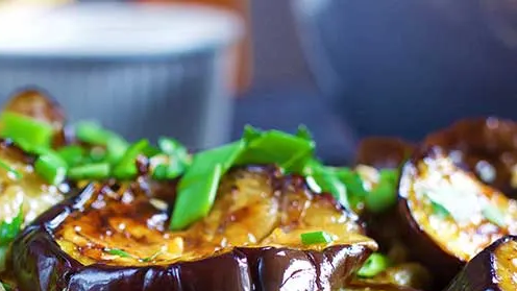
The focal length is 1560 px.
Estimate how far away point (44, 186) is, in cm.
30.2
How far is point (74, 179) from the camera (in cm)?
30.9
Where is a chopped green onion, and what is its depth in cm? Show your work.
Position in the image: (26, 130)
Endpoints: (0, 121), (51, 140)
Apparent size = √((51 - 0)² + (140 - 121)²) = 54 px
Actual size ≈ 1.2 cm
Distance from the camera = focal length · actual size / apparent size = 1560 · 1.2 / 54 = 34.7 cm
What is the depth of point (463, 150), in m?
0.351
